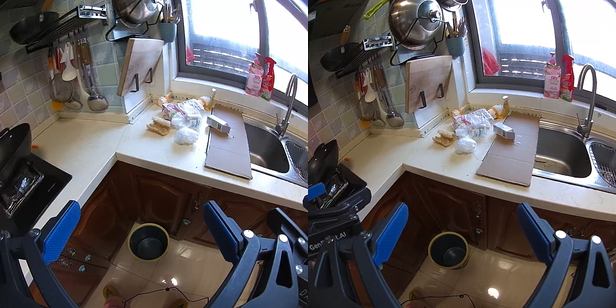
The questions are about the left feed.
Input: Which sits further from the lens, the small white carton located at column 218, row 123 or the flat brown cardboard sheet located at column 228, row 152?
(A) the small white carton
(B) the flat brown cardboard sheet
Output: A
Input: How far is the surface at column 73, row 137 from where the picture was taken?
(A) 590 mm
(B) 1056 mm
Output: A
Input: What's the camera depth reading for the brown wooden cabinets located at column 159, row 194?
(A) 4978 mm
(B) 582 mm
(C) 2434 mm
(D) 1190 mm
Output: B
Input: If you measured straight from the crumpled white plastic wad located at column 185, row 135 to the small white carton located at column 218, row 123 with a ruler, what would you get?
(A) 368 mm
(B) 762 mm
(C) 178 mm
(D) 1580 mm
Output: C
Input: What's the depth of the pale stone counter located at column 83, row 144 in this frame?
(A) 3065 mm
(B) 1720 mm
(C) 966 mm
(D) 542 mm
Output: D
